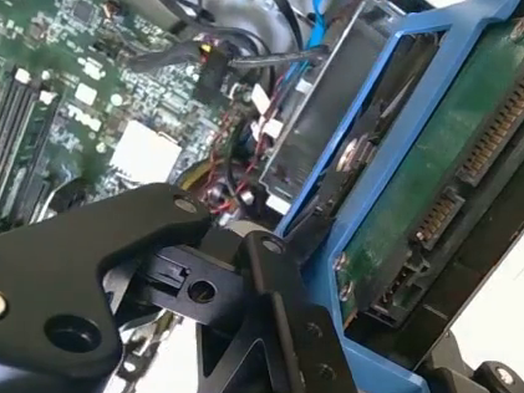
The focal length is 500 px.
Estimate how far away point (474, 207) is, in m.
0.112
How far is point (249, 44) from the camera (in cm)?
37.9
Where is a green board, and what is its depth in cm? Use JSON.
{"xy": [488, 75], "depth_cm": 11.4}
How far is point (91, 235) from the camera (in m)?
0.089
